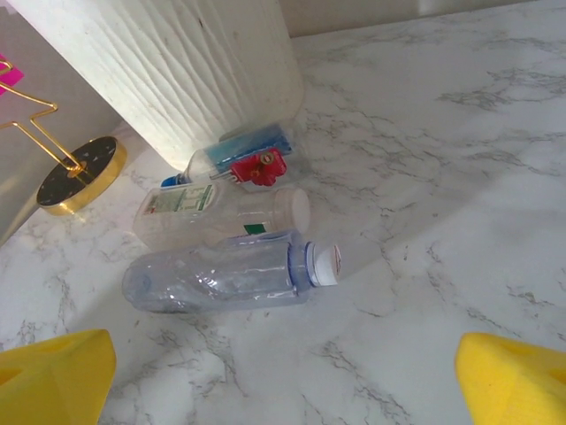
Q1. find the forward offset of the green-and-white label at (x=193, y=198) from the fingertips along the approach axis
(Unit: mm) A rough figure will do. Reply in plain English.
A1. The forward offset of the green-and-white label at (x=193, y=198) from the gripper's fingertips along the approach axis is 216 millimeters.

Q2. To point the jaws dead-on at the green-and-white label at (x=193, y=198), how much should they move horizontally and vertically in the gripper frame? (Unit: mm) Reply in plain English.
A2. Aligning the claw with the green-and-white label at (x=193, y=198) in the gripper frame takes 82 millimeters to the left and 43 millimeters down.

